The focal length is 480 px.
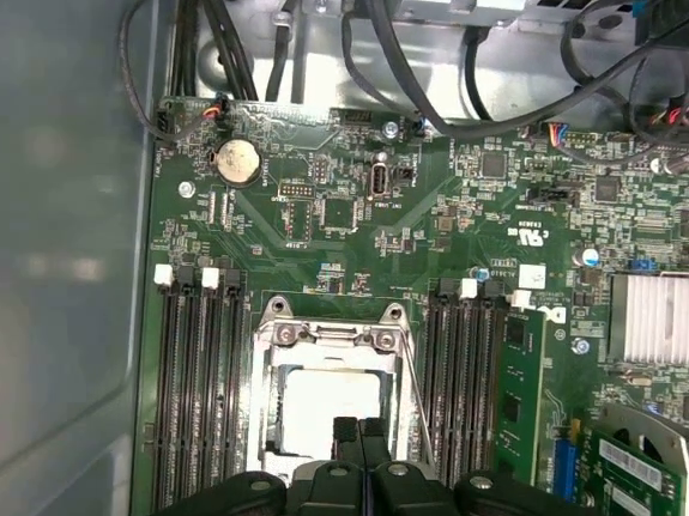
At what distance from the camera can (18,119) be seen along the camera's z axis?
0.396 feet

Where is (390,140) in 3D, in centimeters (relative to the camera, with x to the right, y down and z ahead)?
(2.2, -5.7, 22.9)

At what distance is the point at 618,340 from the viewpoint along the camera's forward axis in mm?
229

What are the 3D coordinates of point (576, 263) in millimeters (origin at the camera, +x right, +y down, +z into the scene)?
(114, 3, 235)

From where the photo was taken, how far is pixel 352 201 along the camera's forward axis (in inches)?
8.96

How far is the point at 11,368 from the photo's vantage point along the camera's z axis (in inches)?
4.96

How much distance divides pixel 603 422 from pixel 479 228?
0.101m

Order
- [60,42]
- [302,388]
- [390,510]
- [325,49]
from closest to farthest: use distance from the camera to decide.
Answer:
[390,510] → [60,42] → [302,388] → [325,49]

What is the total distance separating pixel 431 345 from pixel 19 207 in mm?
174

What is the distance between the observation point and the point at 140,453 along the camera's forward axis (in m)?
0.217

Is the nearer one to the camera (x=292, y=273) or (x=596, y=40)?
(x=292, y=273)

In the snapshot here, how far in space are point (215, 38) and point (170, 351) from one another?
15.3 cm

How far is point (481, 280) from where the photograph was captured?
221 millimetres

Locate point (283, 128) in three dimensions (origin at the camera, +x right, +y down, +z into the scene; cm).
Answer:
(-2.9, -6.2, 22.5)

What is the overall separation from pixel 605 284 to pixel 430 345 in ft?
0.306

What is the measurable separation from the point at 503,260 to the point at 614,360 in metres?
0.075

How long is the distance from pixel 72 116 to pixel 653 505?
0.801 feet

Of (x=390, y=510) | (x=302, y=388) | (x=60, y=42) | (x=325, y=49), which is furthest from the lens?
(x=325, y=49)

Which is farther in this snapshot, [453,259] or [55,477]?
[453,259]

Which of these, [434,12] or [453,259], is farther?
[453,259]

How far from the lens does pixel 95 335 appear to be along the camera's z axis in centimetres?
17.7

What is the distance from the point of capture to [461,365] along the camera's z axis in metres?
0.228

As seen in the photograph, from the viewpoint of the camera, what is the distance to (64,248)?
150mm
